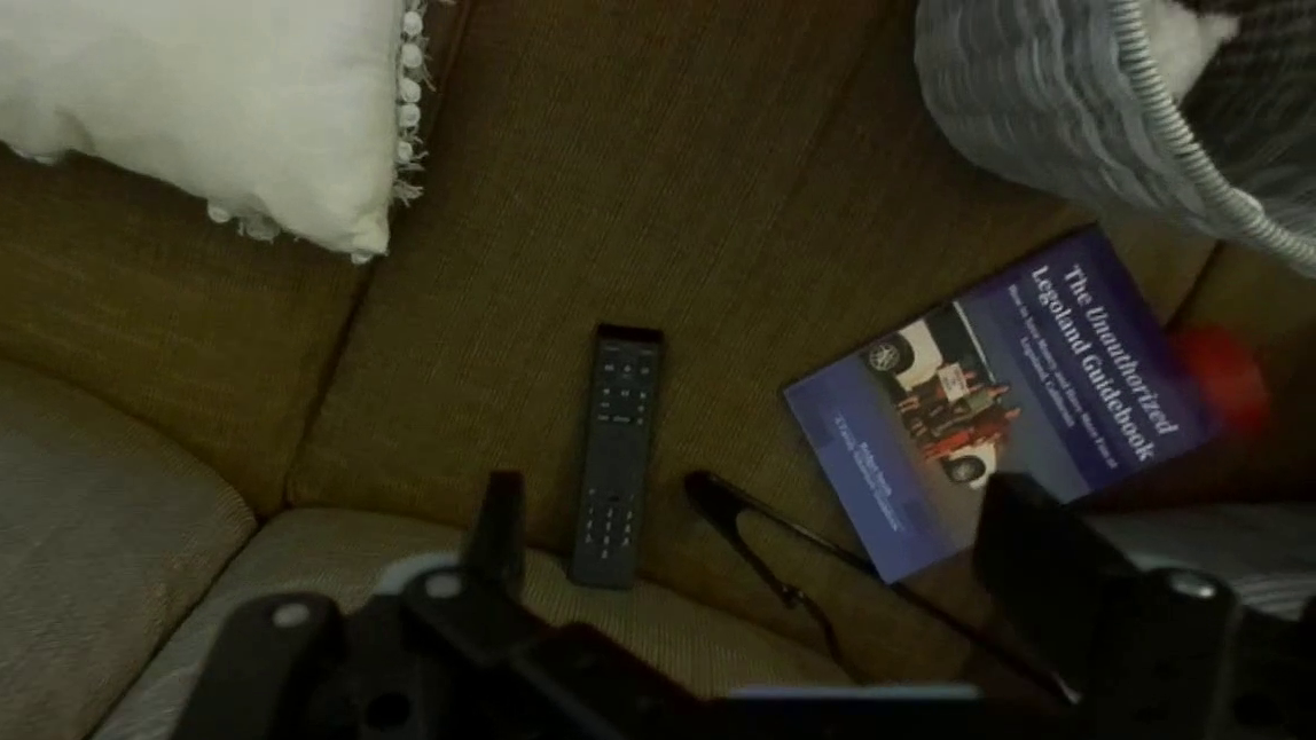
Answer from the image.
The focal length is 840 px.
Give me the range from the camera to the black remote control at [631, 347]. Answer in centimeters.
That's 57.4 cm.
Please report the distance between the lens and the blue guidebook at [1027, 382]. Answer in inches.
Looks like 21.9 in.
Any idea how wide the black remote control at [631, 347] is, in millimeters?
About 42 mm.
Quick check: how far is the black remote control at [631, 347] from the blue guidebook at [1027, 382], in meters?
I'd say 0.263 m.
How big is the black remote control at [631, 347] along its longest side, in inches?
I'd say 7.0 in.
